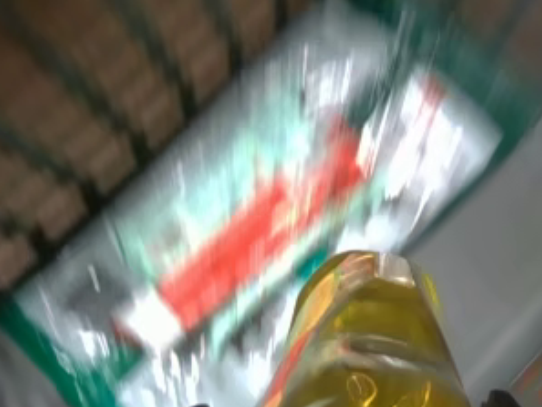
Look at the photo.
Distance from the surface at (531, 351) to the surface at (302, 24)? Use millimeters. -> 221 mm
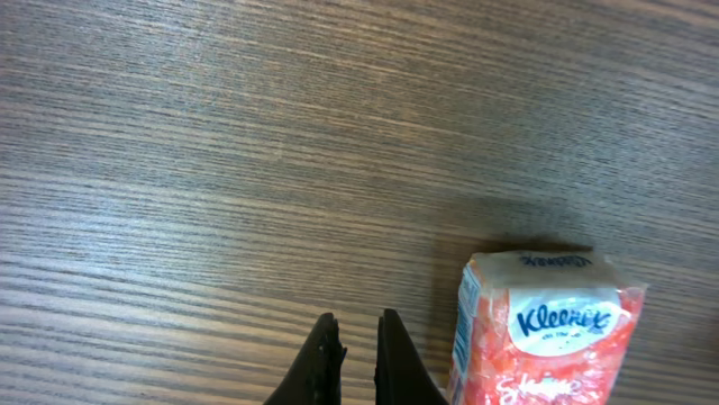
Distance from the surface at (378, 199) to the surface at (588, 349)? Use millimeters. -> 86 mm
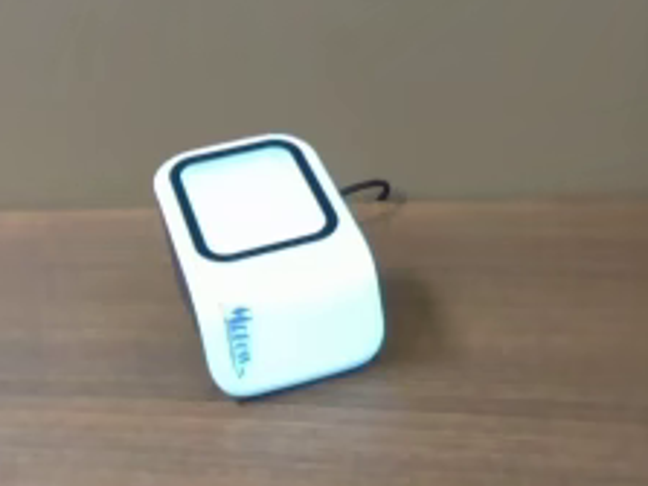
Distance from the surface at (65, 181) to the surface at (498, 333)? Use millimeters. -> 358 mm
